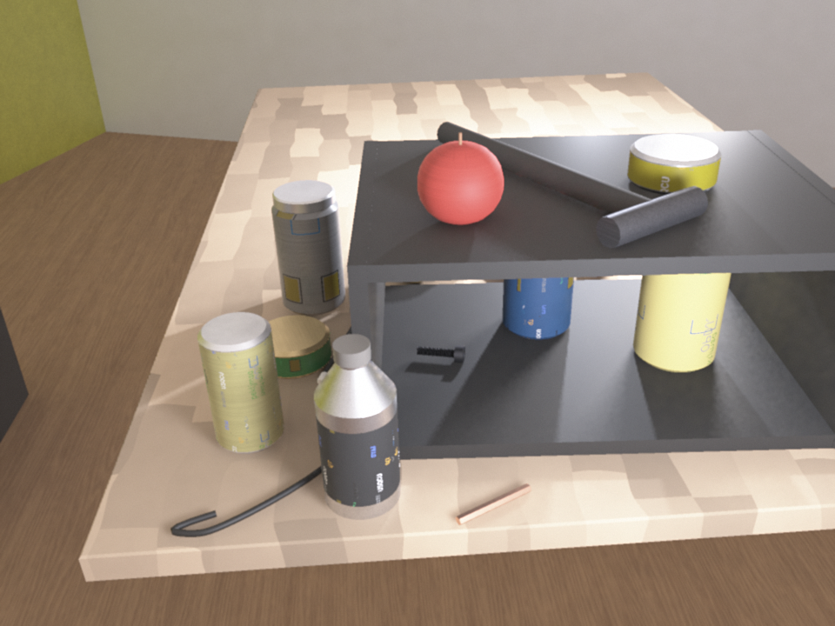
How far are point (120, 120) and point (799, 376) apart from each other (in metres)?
4.53

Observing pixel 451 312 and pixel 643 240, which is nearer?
pixel 643 240

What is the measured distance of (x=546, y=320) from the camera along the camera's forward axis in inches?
34.85

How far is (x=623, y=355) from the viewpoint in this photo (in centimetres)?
87.3

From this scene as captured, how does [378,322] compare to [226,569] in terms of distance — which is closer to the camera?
[226,569]

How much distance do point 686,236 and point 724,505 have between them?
0.767 ft

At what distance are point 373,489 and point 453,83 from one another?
144.5 centimetres

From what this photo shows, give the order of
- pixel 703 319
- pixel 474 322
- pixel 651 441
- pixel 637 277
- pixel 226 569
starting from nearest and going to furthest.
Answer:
pixel 226 569, pixel 651 441, pixel 703 319, pixel 474 322, pixel 637 277

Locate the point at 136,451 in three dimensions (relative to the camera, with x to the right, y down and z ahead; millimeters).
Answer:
(-270, 133, 777)

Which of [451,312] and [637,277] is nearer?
[451,312]

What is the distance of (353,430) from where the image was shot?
0.64 meters

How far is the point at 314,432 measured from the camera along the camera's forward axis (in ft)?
2.61

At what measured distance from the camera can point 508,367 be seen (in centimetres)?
85.8

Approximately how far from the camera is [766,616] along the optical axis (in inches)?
66.51

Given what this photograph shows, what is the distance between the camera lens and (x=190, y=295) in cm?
104.7

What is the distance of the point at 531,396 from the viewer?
813 mm

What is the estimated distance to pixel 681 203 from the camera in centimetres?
69.3

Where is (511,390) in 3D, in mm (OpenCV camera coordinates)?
(96, 79, 821)

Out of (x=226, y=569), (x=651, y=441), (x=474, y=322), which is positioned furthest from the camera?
(x=474, y=322)

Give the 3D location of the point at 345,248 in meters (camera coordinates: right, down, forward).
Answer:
(-0.103, -0.093, 1.158)

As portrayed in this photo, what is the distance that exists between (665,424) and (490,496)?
0.19 metres

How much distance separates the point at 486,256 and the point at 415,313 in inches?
12.09

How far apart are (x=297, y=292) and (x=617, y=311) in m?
0.38
